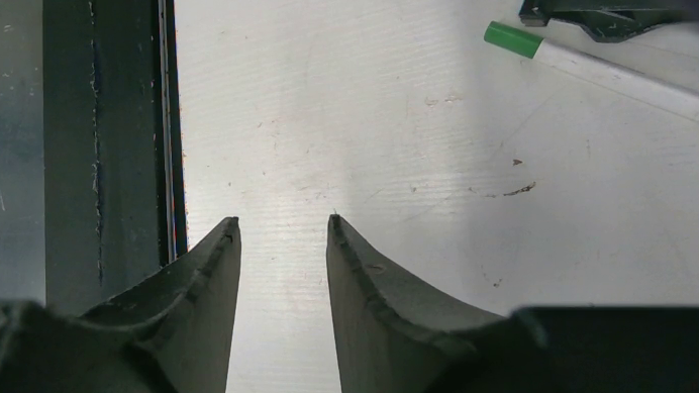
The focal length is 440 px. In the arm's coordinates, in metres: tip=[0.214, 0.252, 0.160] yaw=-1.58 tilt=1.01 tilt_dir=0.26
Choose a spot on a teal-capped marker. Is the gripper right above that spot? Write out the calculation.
Teal-capped marker: at (659, 93)
Spot straight below the gripper: (371, 219)
Gap right in the image ≈ 0.153 m
Gap up in the image ≈ 0.066 m
Image right, in the arm's axes = (cos(yaw), sin(yaw)) = (cos(-1.58), sin(-1.58)) = (-0.009, -1.000)
Image up, in the arm's axes = (-sin(yaw), cos(yaw)) = (1.000, -0.009)
Move = gap right × image right + gap up × image up = 0.153 × (-0.009, -1.000) + 0.066 × (1.000, -0.009) = (0.065, -0.154) m
Target = tip + move = (0.214, 0.252) + (0.065, -0.154) = (0.279, 0.098) m
Length of the move = √(0.065² + (-0.154)²) = 0.167 m
Lined up (within 0.02 m)? 0.167 ≥ 0.02, so no
